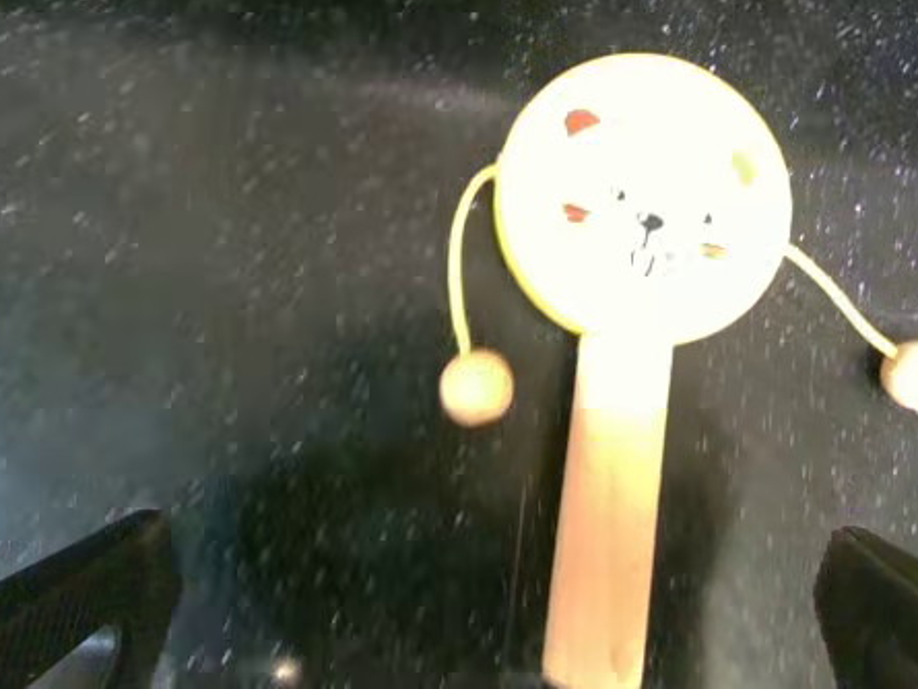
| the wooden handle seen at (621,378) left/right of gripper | right |
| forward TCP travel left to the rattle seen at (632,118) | 4 cm |
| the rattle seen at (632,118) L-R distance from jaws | 2 cm to the right |
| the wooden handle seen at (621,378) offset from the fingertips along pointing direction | 2 cm |
